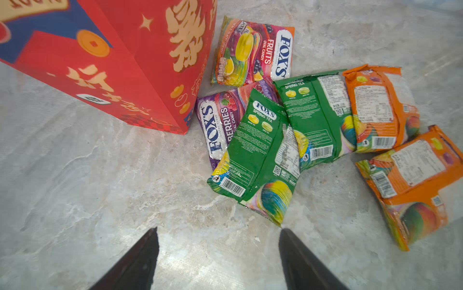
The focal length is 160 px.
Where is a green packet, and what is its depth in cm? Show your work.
Location: (254, 175)
Edge pixels: (243, 205), (287, 116)
Span in the image = sqrt((287 - 243)^2 + (205 - 116)^2) = 99 px
True span ≈ 15.4 cm
Depth = focal length * true span / span in the image = 160 * 15.4 / 99 = 24.9 cm
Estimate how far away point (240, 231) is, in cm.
26.2
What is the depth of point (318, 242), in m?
0.26
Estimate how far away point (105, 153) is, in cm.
29.3
